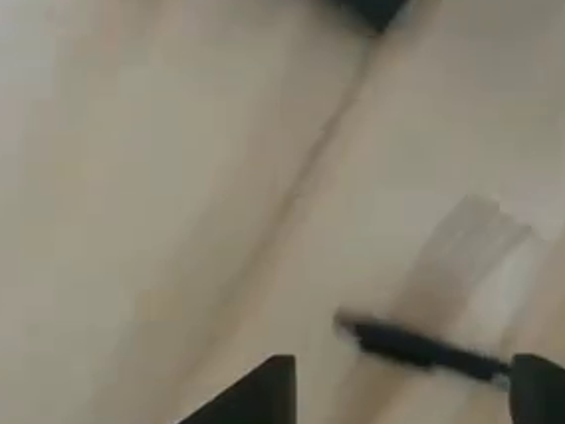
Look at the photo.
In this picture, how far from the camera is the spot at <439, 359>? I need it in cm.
Looks like 25.6 centimeters.

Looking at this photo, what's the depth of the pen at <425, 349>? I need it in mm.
257 millimeters.

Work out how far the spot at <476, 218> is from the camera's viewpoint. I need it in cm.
I'd estimate 26.2 centimeters.

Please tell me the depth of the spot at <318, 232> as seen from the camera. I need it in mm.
Estimated at 268 millimeters.

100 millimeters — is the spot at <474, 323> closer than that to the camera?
No.

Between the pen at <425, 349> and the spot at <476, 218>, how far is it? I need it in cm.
Looks like 5.8 centimeters.

